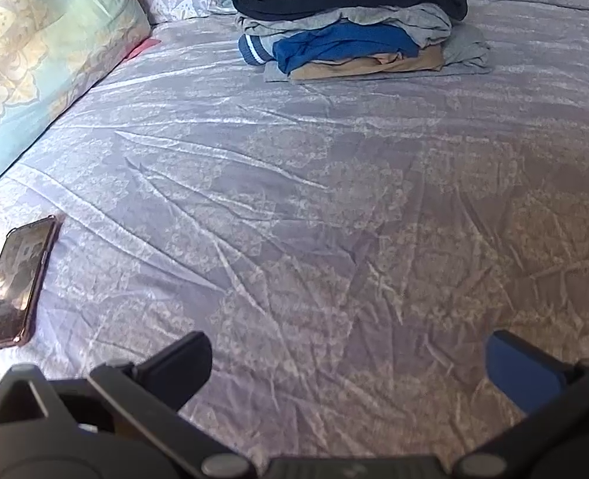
(1) Depth estimate for the spot at pixel [153, 298], please. Roughly is fine.
Solution: 34cm
(2) Compare the depth of the phone and the spot at pixel [122, 90]; which is closer to the camera? If it isn't there, say skip.
Solution: the phone
